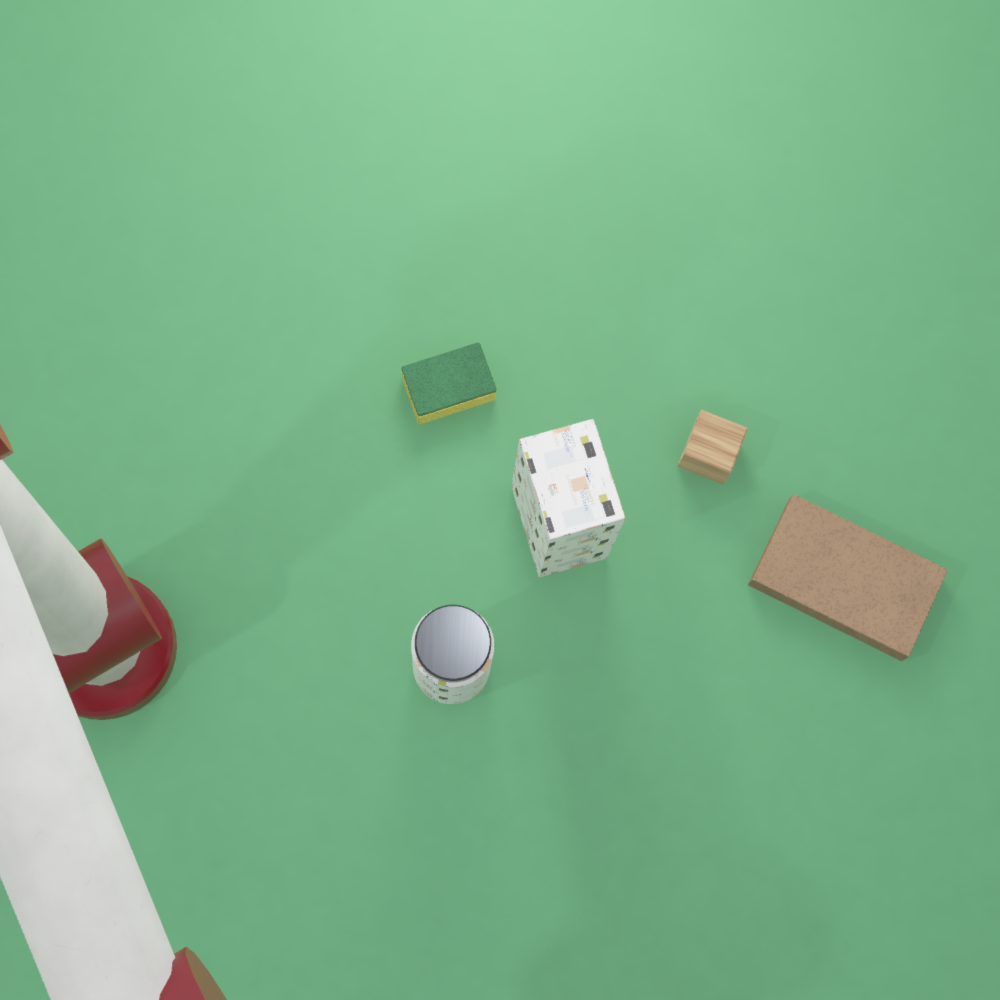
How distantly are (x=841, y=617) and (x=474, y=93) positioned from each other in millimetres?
687

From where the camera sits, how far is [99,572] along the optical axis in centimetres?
155.4

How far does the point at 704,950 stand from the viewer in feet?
5.56

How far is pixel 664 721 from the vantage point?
1.75 metres

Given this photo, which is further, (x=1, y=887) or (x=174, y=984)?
(x=1, y=887)

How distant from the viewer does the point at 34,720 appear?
111.9 cm

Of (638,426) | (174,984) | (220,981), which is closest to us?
(174,984)

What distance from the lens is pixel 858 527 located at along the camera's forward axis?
177.1 cm

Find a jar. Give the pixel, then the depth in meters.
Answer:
[452,653], 1.604 meters

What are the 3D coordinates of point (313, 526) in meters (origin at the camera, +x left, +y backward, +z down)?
(0.190, -1.782, 0.027)

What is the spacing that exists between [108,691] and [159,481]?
8.86 inches

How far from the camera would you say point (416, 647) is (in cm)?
160.5

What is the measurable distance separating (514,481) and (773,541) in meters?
0.27

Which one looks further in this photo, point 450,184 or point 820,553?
point 450,184

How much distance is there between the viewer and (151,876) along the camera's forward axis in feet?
5.55

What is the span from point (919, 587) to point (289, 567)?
63.4 cm

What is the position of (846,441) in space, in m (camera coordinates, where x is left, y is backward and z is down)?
(-0.361, -1.824, -0.061)

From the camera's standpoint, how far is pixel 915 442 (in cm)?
182.6
